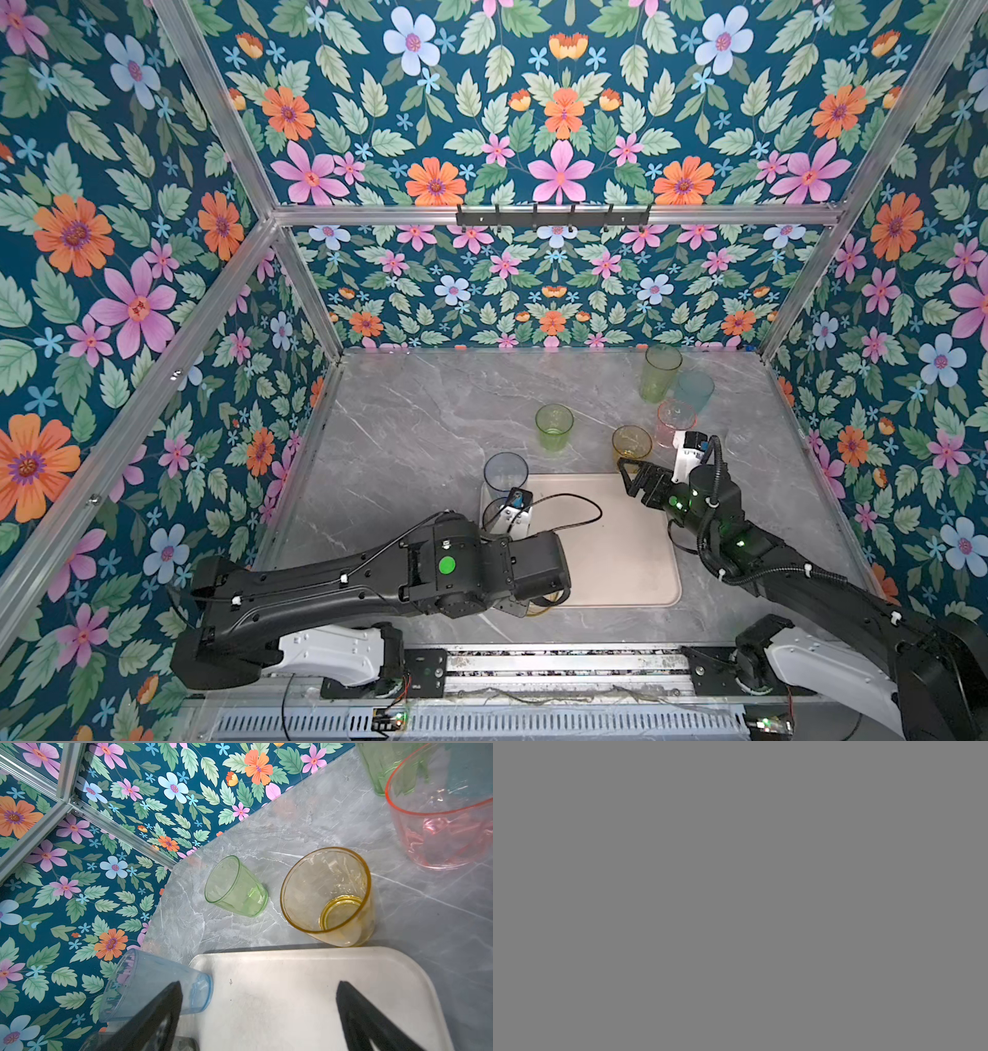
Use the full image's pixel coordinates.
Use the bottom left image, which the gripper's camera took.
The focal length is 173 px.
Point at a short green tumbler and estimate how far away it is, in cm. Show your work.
Position in the image: (234, 887)
Edge pixels: (229, 911), (247, 868)
Size in pixels = sqrt((247 - 229)^2 + (911 - 868)^2) = 47 px
Physical size: about 7.3 cm
Distance from the camera = focal length * physical size / size in pixels = 173 * 7.3 / 47 = 26.9 cm
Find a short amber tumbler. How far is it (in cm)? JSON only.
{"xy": [327, 894], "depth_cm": 22.8}
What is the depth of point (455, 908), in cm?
16.3
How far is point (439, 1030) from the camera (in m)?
0.136
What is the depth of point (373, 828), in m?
0.252
